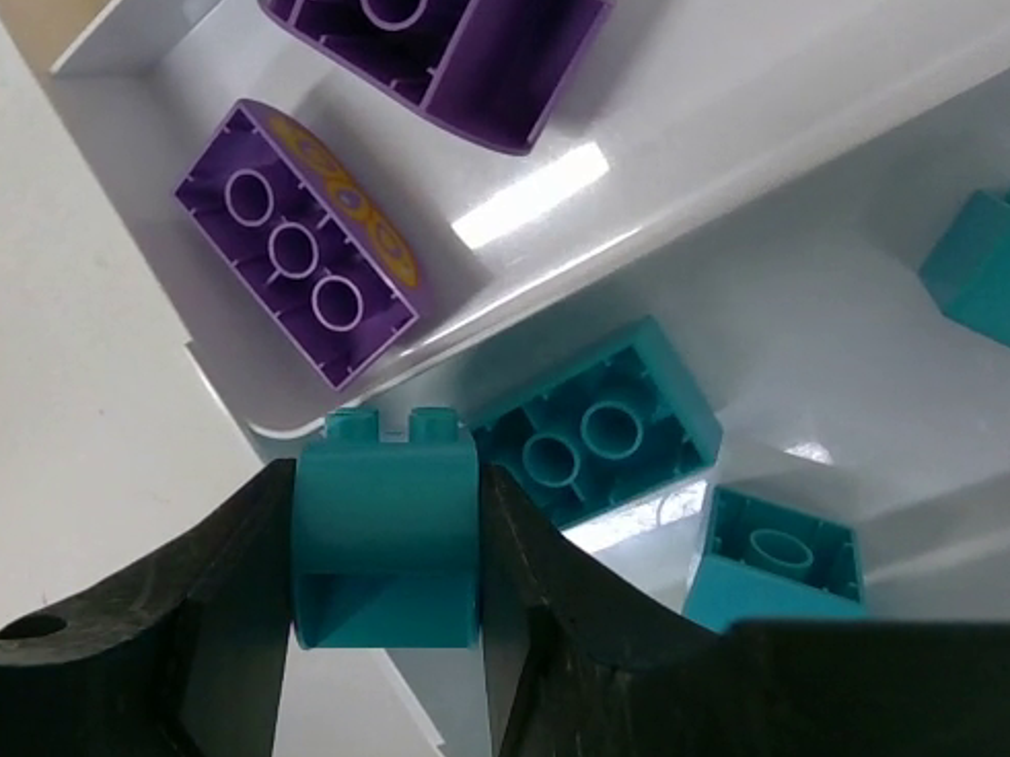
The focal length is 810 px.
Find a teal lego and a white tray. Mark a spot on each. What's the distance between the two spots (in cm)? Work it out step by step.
Teal lego: at (385, 513), depth ≈ 13.1 cm
White tray: at (782, 25), depth ≈ 15.2 cm
Difference in the image plane ≈ 11.6 cm
Depth difference = 15.2 − 13.1 = 2.1 cm
Straight-line distance = √(difference in the image plane² + depth difference²) = √(11.6² + 2.1²) = 11.8 cm
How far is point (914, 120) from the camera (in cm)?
15.1
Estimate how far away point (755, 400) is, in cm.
18.0
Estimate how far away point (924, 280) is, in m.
0.154
